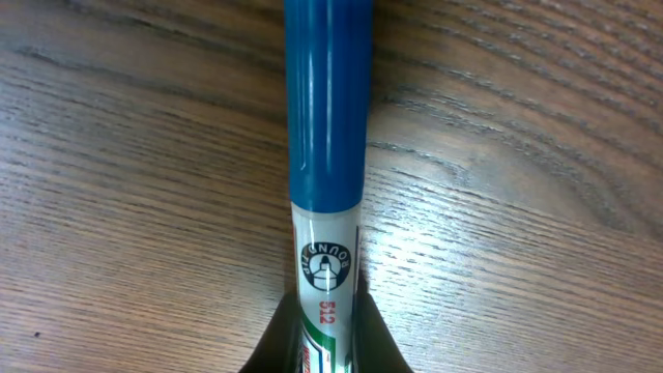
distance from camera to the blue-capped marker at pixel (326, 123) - 6.0 centimeters
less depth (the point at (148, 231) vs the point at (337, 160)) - the point at (337, 160)
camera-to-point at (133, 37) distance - 6.2 centimeters
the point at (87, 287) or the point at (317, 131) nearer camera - the point at (317, 131)
